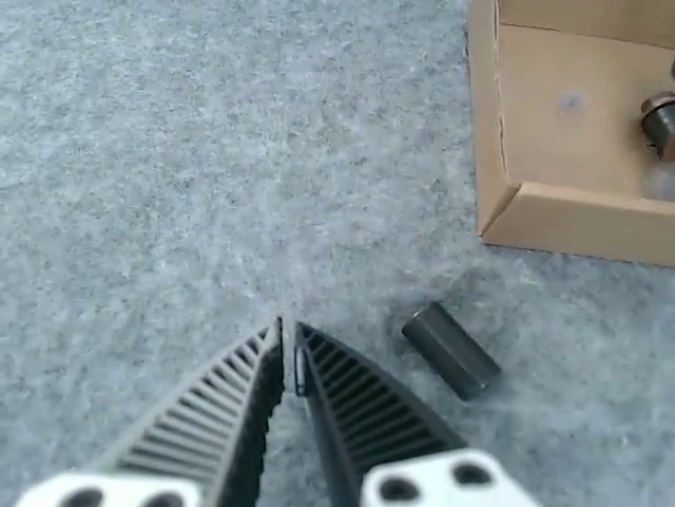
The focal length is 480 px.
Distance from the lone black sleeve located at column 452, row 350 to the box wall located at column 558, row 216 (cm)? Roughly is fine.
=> 6cm
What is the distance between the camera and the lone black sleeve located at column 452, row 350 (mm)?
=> 161mm
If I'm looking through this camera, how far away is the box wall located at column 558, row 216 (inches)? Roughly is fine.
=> 7in
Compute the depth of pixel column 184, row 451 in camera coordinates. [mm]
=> 81mm
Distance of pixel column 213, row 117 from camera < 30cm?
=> Yes
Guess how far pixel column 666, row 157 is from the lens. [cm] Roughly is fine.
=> 21cm
